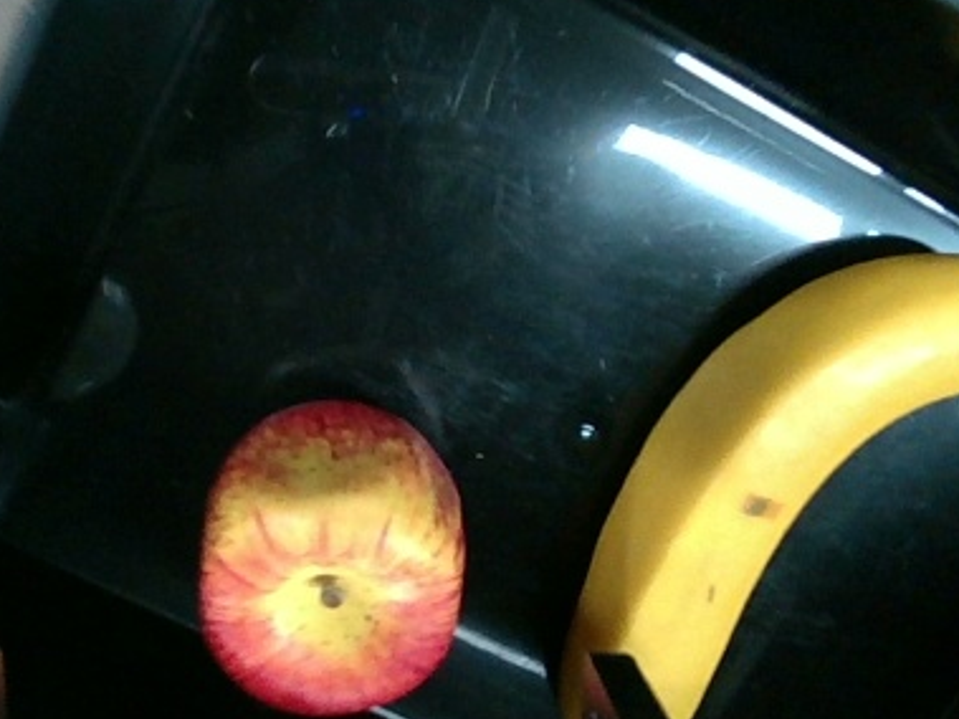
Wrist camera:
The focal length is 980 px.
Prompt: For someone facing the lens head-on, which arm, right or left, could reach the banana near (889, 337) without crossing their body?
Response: left

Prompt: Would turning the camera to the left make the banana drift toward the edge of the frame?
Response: yes

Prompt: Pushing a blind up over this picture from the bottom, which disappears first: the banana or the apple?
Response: the apple

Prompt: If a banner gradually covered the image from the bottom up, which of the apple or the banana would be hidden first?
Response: the apple

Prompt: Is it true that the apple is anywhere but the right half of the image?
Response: yes

